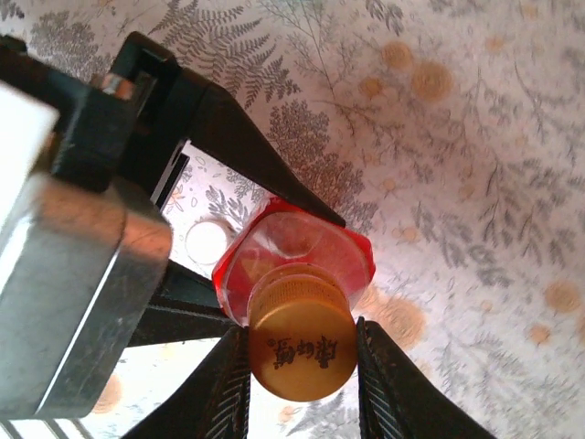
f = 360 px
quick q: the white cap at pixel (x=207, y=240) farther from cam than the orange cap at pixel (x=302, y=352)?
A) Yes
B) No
A) Yes

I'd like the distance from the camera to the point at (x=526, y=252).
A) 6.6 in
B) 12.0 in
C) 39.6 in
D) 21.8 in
B) 12.0 in

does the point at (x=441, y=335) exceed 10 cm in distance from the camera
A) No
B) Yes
B) Yes

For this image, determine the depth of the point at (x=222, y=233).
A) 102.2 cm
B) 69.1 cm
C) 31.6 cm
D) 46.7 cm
C) 31.6 cm

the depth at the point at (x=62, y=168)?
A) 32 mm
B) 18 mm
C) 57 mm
C) 57 mm

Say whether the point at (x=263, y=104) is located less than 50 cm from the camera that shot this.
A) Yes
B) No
A) Yes

